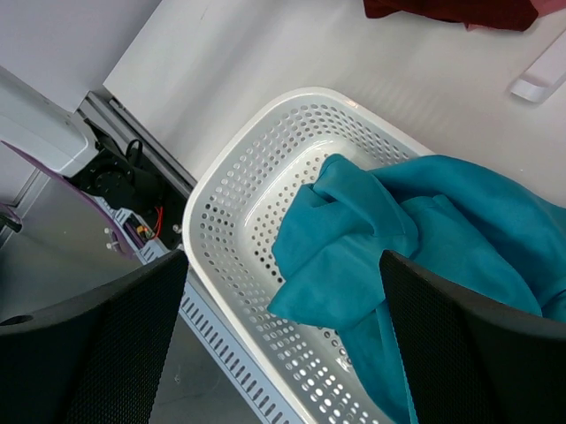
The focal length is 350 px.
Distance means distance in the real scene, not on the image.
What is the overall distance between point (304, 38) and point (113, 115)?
0.382m

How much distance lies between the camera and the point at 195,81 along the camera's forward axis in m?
0.565

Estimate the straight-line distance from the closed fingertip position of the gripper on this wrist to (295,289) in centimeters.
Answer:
20.2

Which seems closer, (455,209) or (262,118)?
(455,209)

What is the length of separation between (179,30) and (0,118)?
1.266 feet

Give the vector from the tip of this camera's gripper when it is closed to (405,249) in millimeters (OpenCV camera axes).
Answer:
(99, 12, 135)

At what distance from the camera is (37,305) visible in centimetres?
60.0

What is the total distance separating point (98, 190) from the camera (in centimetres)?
42.6

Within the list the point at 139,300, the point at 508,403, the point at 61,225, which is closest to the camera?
the point at 508,403

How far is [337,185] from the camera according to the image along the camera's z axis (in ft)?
1.063

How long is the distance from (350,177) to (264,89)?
0.801 feet

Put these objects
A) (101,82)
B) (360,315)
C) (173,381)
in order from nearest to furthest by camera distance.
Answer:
(360,315) → (173,381) → (101,82)

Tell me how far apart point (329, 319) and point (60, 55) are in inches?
25.62

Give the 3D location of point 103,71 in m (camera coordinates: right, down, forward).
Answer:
(-0.364, -0.283, 0.676)

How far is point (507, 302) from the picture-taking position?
24.1 cm

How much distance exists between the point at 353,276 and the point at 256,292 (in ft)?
0.435

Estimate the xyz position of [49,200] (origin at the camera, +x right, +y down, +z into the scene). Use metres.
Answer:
(-0.454, -0.027, 0.655)

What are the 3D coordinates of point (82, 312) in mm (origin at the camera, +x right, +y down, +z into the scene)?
(-48, 23, 80)

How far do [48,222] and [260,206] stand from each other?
0.457m

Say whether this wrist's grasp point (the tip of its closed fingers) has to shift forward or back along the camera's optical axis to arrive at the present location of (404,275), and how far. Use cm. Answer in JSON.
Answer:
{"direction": "back", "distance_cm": 3.0}

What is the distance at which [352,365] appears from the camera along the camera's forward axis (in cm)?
35.2

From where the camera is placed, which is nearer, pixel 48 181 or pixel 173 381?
pixel 173 381

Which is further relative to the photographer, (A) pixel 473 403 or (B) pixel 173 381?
(B) pixel 173 381

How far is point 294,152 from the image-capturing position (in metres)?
0.437

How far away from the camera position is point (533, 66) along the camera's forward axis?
0.339 meters

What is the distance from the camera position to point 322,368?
1.159 feet

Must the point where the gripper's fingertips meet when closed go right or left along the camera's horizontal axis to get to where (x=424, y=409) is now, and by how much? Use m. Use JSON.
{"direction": "right", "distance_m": 0.042}
